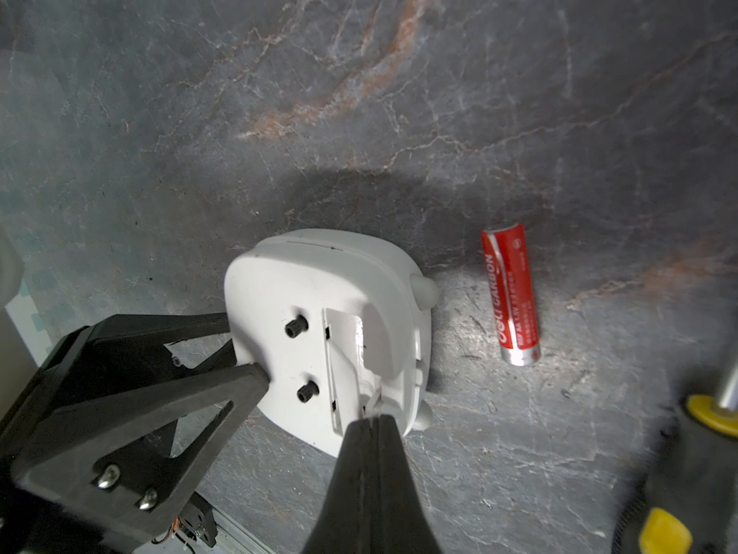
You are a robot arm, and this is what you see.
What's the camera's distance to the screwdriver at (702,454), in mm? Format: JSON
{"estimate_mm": 93}
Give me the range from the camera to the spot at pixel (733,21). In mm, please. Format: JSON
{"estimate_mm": 72}
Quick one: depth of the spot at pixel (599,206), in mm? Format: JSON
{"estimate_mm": 97}
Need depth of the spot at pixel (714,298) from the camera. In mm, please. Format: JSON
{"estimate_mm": 91}
